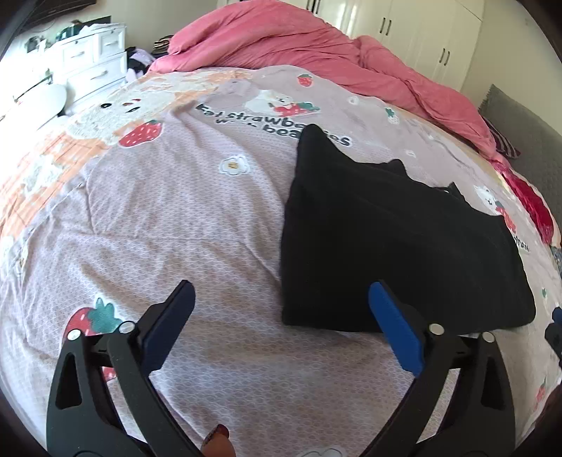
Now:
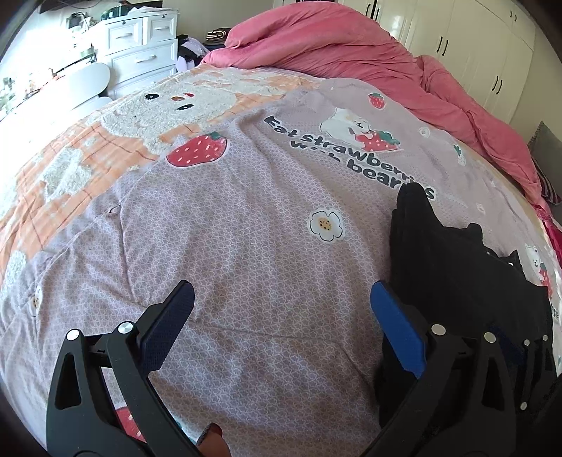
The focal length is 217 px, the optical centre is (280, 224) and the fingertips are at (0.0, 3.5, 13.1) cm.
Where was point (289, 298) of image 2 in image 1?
[203, 213]
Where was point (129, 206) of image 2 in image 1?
[92, 178]
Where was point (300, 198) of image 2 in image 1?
[216, 152]
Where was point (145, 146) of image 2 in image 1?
[103, 141]
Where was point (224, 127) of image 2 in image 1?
[163, 118]
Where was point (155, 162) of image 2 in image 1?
[111, 148]
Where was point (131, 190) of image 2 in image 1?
[94, 169]
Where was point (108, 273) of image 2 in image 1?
[77, 222]
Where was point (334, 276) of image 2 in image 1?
[237, 196]
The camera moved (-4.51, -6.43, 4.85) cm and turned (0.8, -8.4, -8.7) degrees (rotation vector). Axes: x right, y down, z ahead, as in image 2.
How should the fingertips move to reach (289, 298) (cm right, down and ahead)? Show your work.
Same point in image 1: (203, 213)
Lens distortion: small
Without the rotation = (203, 213) rotated by (-0.8, 8.4, 8.7) degrees = (239, 208)
Disparity in y = 208 − 298 = -90 px
Pixels from centre = 208 − 224 = -16 px
Depth = (focal length × move down − pixels from centre × move ahead) / disparity = (217 × (-6.43) − (-16) × 4.85) / (-90) = (-1395.31 − (-77.6)) / (-90) = -1317.71 / (-90) = 14.6 cm
Right of the camera ≈ 0.7 cm
Down from the camera ≈ 5.3 cm
From the fingertips = (right, down, depth) − fingertips = (0.7, 5.3, 14.6) − (0.0, 3.5, 13.1) = (0.7, 1.8, 1.5) cm
Between the fingers? no
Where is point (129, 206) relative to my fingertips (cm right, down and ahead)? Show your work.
Same point in image 1: (92, 178)
Lens distortion: too large to triangulate
Estimated depth ≈ 15.7 cm
Right of the camera ≈ -13.3 cm
Down from the camera ≈ -1.5 cm
From the fingertips = (right, down, depth) − fingertips = (-13.3, -1.5, 15.7) − (0.0, 3.5, 13.1) = (-13.3, -5.0, 2.6) cm
Between the fingers? no
